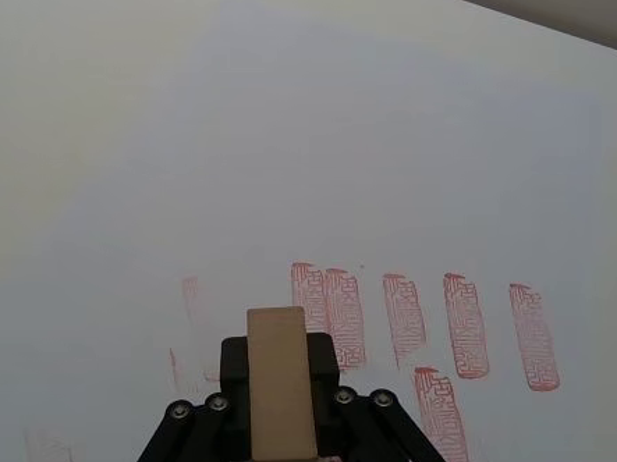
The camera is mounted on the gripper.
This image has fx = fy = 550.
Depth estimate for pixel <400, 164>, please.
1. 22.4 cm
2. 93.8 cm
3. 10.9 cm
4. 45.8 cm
1
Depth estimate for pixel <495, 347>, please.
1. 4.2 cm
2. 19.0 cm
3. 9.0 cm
2
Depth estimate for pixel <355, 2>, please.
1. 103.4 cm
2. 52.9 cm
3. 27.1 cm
3
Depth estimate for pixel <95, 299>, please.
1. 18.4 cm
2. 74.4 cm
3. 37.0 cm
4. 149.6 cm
1
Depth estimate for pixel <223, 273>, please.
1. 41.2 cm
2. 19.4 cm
2
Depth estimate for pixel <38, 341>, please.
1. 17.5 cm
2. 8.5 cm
1
